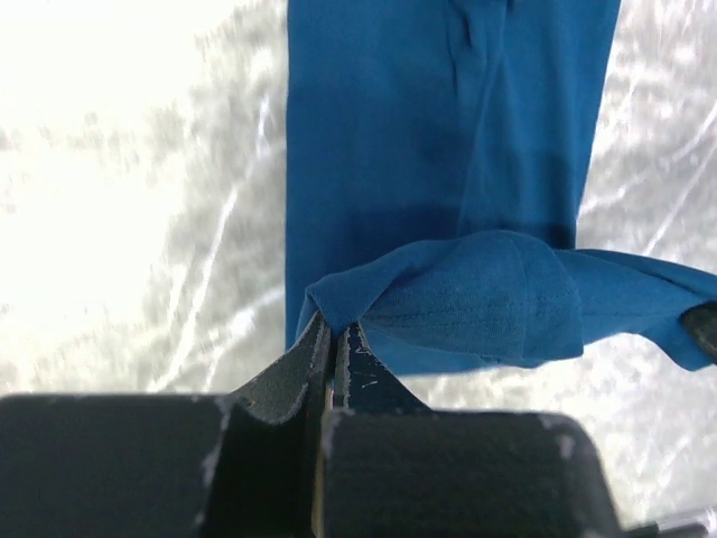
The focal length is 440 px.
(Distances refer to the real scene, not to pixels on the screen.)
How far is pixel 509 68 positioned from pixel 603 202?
125 mm

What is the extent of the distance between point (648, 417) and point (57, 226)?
0.496 m

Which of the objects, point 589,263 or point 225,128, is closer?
point 589,263

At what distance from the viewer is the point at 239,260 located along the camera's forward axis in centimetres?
23.8

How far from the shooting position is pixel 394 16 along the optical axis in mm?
208

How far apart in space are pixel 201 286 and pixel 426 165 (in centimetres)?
14.0

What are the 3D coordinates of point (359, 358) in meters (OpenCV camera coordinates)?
(0.001, 0.020, 0.102)

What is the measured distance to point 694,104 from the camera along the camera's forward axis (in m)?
0.297

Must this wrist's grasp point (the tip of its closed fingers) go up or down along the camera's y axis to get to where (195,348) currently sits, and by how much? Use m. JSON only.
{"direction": "down", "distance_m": 0.026}

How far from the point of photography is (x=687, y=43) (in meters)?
0.278

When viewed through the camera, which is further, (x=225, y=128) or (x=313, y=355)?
(x=225, y=128)

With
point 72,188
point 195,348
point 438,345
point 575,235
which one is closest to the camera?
point 438,345

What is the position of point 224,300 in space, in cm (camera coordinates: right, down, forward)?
(-7.3, 1.6, 24.4)

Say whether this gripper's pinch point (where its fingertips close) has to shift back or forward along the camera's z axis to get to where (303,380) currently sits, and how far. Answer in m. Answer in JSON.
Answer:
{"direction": "back", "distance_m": 0.061}

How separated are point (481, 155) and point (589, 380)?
0.762 ft

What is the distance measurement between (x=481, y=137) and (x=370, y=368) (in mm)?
193

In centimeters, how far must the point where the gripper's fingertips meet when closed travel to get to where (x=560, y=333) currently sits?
8.2

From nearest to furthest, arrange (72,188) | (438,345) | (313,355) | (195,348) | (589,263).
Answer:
(313,355) → (438,345) → (589,263) → (72,188) → (195,348)

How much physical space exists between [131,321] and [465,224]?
19.4 cm

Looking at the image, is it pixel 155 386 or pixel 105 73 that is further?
pixel 155 386

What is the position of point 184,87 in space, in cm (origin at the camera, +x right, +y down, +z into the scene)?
(-8.0, -8.5, 20.1)

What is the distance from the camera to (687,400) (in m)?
0.425

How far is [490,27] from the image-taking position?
224mm

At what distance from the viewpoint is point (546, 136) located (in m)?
0.262

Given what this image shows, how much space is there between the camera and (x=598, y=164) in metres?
0.290

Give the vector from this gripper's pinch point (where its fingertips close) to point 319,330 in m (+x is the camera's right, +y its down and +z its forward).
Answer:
(-0.005, -0.001, -0.024)

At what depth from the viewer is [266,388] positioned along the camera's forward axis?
8.4 centimetres
